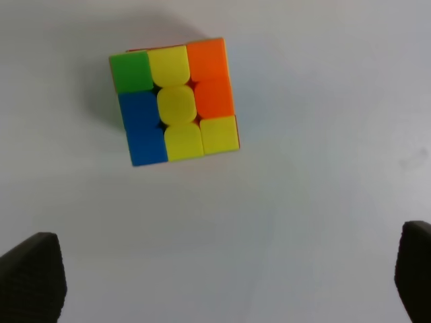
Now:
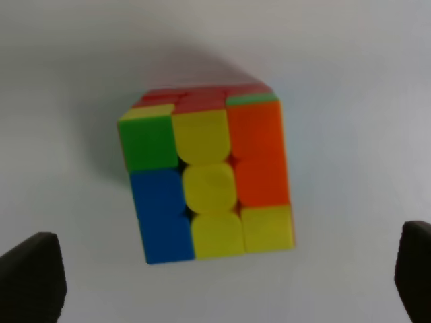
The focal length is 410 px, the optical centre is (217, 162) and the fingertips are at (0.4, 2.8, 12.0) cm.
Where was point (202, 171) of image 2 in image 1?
[170, 92]
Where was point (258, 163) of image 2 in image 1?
[210, 85]
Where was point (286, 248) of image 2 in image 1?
[234, 150]
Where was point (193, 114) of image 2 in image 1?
[163, 49]
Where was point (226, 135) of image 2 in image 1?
[186, 65]
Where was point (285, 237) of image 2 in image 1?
[232, 140]
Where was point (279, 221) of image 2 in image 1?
[228, 128]
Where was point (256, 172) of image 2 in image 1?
[209, 92]
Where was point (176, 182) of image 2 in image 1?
[153, 101]
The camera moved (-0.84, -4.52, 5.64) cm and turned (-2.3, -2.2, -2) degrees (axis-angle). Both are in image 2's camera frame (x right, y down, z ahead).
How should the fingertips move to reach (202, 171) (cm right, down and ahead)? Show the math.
In image 1: (170, 92)
Lens distortion: small
Without the rotation = (170, 92) rotated by (2.3, 2.2, 2) degrees = (188, 74)
Shift in y = 74 - 171 = -97 px
Pixels from centre = 74 - 162 = -88 px
Depth = (focal length * move down - pixels from centre * move ahead) / shift = (410 * (-4.52) - (-88) * 5.64) / (-97) = (-1853.2 - (-496.32)) / (-97) = -1356.88 / (-97) = 14.0 cm
Right of the camera = (x - centre x) * depth / focal length = (202 - 217) * 14.0 / 410 = -0.5 cm
Down from the camera = (y - centre y) * depth / focal length = (171 - 162) * 14.0 / 410 = 0.3 cm
From the fingertips = (right, down, depth) - fingertips = (-0.5, 0.3, 14.0) - (0.4, 2.8, 12.0) = (-0.9, -2.5, 2.0) cm
Would the fingertips close on that exact spot? no
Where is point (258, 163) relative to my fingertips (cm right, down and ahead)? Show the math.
In image 1: (210, 85)
Lens distortion: small
Without the rotation = (210, 85) rotated by (2.3, 2.2, 2) degrees = (229, 68)
Shift in y = 68 - 163 = -95 px
Pixels from centre = 68 - 162 = -94 px
Depth = (focal length * move down - pixels from centre * move ahead) / shift = (410 * (-4.52) - (-94) * 5.64) / (-95) = (-1853.2 - (-530.16)) / (-95) = -1323.04 / (-95) = 13.9 cm
Right of the camera = (x - centre x) * depth / focal length = (258 - 217) * 13.9 / 410 = 1.4 cm
Down from the camera = (y - centre y) * depth / focal length = (163 - 162) * 13.9 / 410 = 0.0 cm
From the fingertips = (right, down, depth) - fingertips = (1.4, 0.0, 13.9) - (0.4, 2.8, 12.0) = (1.0, -2.8, 1.9) cm
Would the fingertips close on that exact spot? no
